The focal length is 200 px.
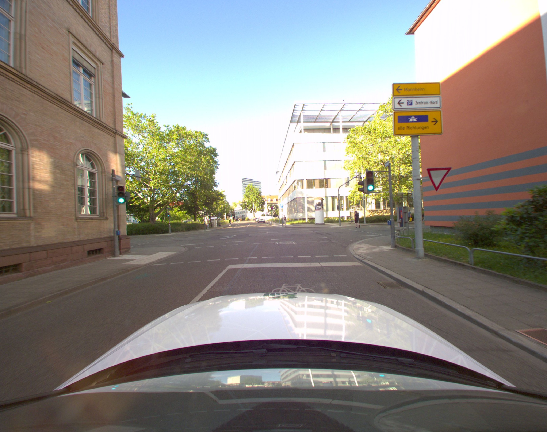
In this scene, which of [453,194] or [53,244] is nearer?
[53,244]

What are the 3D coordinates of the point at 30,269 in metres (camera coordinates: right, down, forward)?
(-7.34, 1.60, 6.08)

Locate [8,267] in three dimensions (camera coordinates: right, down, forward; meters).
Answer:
(-7.48, 1.44, 5.70)

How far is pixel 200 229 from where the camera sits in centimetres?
3315

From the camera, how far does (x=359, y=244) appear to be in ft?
34.1

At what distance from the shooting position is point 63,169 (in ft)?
24.0

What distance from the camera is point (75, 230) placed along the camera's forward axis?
7648mm

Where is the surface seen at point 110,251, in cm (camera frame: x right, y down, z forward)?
(-756, 165, 927)

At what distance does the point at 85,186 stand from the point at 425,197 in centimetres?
1699

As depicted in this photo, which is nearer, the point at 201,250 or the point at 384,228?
the point at 201,250

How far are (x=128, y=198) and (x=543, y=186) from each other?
13.3 m

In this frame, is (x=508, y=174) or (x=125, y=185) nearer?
(x=508, y=174)

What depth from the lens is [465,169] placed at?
9.60 meters

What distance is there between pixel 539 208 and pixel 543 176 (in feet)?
14.3

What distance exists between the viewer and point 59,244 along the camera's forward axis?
23.0 feet

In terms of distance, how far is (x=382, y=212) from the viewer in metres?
37.8

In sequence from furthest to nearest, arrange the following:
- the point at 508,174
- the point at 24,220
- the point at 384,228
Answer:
the point at 384,228 > the point at 508,174 > the point at 24,220

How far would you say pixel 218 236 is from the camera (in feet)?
58.0

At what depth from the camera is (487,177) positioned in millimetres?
8661

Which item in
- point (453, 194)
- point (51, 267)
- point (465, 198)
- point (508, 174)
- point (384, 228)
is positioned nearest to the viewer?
point (51, 267)

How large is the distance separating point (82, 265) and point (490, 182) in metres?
16.5

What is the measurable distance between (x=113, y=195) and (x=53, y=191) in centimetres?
280

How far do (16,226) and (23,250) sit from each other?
0.72 m
